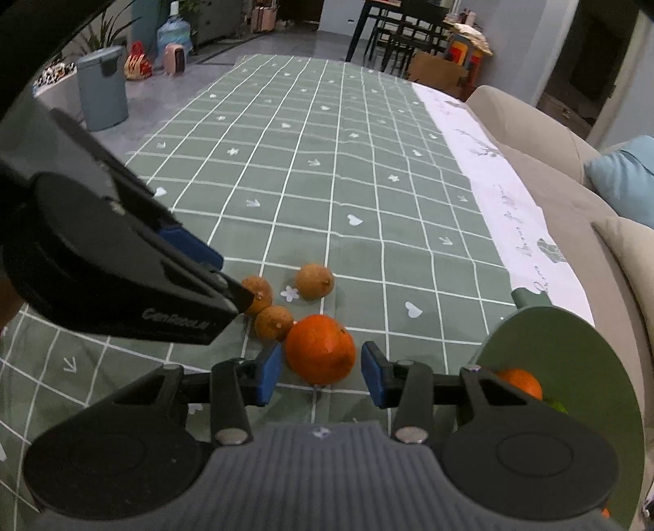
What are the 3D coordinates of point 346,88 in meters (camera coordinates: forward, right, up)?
(0.562, 0.048, 0.395)

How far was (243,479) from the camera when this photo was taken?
43 millimetres

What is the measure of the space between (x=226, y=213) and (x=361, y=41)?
4151 mm

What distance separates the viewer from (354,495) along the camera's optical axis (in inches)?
1.59

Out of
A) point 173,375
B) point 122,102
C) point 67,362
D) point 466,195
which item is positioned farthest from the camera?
point 122,102

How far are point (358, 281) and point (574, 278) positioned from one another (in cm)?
32.5

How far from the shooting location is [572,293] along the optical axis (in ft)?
0.973

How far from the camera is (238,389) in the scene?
78 millimetres

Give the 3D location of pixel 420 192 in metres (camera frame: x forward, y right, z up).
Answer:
(0.349, 0.118, 0.101)

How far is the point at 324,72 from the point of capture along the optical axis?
2.048ft

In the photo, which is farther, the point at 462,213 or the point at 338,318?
the point at 462,213

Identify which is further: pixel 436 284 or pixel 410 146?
pixel 410 146

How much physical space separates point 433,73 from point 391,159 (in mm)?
2217

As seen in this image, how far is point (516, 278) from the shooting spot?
0.947ft

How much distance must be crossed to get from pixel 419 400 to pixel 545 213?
50.7 centimetres

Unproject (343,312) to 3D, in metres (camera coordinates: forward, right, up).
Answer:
(0.225, 0.015, -0.027)

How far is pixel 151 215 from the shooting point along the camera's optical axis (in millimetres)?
142

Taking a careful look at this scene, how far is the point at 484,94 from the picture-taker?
72.8 cm

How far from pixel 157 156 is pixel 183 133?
0.064 meters

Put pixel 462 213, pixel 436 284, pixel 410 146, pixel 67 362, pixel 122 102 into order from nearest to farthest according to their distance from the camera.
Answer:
pixel 67 362
pixel 436 284
pixel 462 213
pixel 410 146
pixel 122 102

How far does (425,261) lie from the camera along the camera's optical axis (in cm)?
27.4

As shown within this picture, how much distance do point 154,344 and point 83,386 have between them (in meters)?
0.064

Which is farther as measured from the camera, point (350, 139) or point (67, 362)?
point (350, 139)
